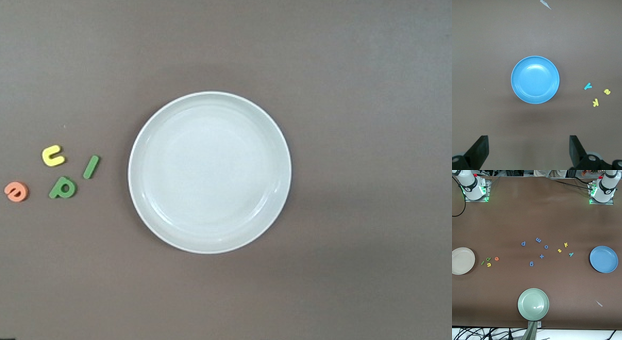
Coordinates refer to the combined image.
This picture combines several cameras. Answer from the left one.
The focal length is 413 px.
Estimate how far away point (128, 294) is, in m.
0.558
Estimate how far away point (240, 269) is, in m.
0.552
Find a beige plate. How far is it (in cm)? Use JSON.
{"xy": [209, 172], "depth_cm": 52.1}
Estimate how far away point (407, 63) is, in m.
0.497
